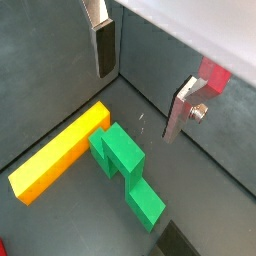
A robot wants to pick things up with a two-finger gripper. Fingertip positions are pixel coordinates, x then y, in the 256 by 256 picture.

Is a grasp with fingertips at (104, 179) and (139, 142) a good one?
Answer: Yes

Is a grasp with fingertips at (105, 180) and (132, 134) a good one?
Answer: Yes

